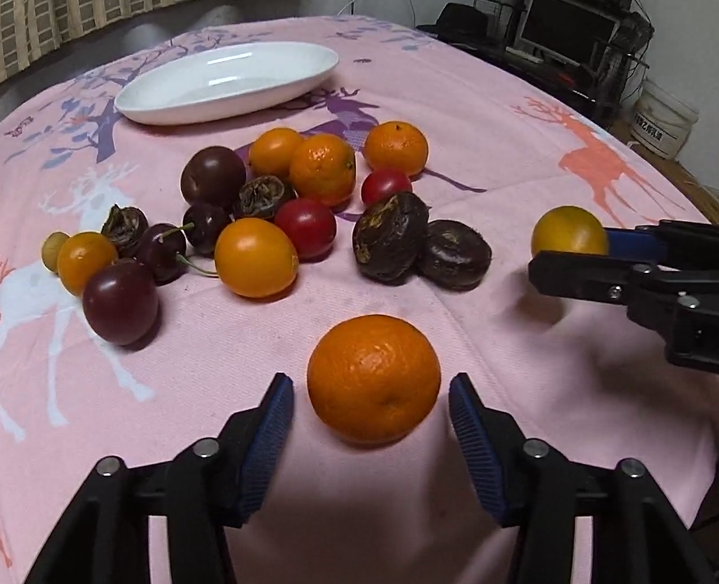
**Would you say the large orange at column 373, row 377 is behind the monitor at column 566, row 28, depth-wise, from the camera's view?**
no

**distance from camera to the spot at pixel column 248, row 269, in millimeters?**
The depth is 142 mm.

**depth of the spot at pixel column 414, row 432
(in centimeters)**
Its depth is about 12 cm.

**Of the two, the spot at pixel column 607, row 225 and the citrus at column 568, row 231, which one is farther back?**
I'd go with the spot at pixel column 607, row 225.

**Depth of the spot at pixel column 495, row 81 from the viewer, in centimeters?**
That's 39 cm.

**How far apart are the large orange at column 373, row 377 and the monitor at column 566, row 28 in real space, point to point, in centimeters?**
I get 160 cm.

